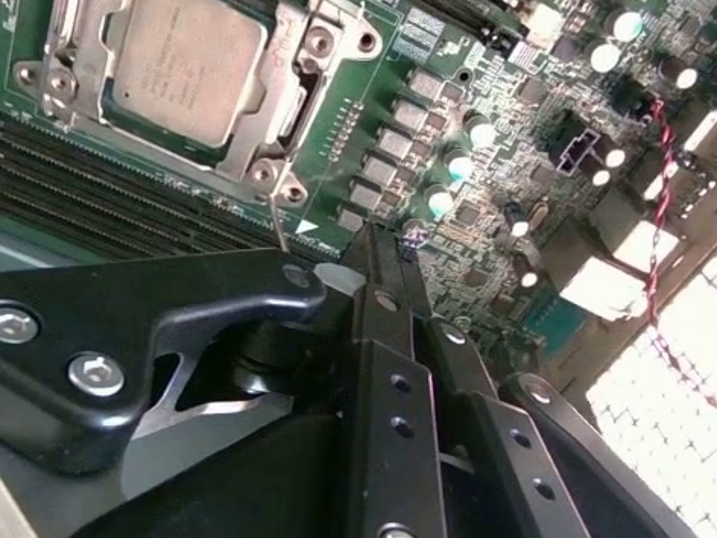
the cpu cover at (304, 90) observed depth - 19.0 centimetres
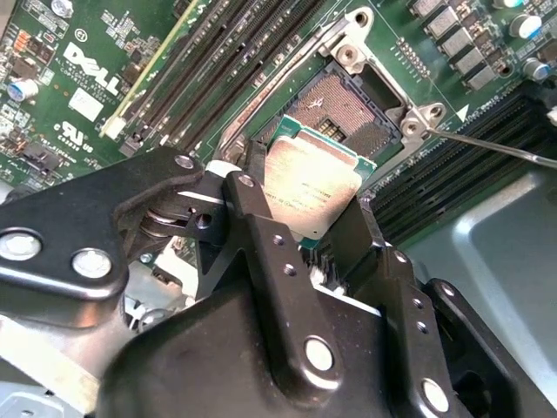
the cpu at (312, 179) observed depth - 14.5 centimetres
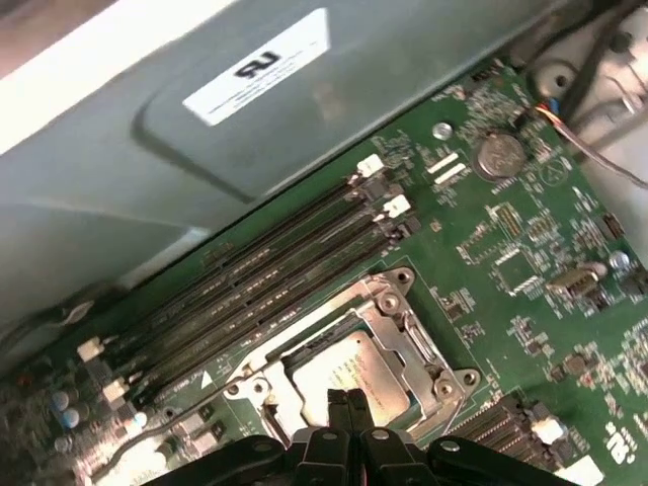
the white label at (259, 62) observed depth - 7.4 centimetres
